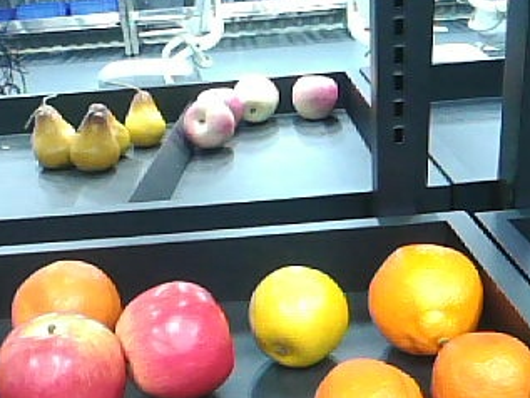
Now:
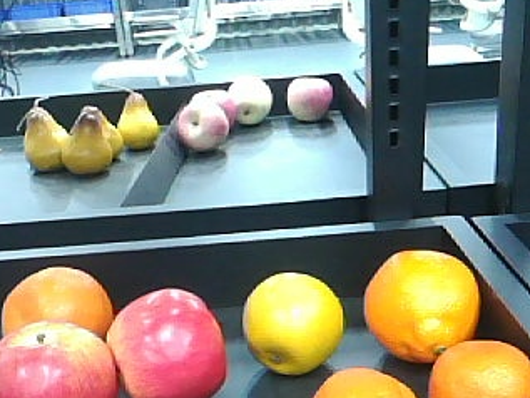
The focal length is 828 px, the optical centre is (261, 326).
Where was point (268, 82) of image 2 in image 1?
[274, 81]
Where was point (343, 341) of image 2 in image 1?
[348, 334]
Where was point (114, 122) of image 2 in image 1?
[121, 120]
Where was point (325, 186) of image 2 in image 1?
[330, 182]
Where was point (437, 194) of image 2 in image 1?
[441, 190]
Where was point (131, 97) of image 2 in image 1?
[138, 95]
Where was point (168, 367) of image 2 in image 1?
[175, 357]
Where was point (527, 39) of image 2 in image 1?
out of view
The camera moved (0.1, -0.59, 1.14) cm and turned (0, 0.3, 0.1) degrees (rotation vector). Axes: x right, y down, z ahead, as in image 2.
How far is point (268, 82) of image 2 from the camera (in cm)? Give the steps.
Match in image 1: (274, 81)
Lens distortion: small
Corrected for the turn = (274, 81) rotated by (0, -0.3, -0.1) degrees = (269, 81)
Parallax in x = 269 - 268 = 1 px, too small to triangulate
Estimated depth ≈ 142.9 cm
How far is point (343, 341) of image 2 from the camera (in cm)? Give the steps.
Match in image 1: (348, 334)
Lens distortion: small
Corrected for the turn = (348, 334) rotated by (0, -0.3, -0.1) degrees = (344, 334)
Parallax in y = 334 - 341 = -7 px, too small to triangulate
Estimated depth ≈ 73.1 cm
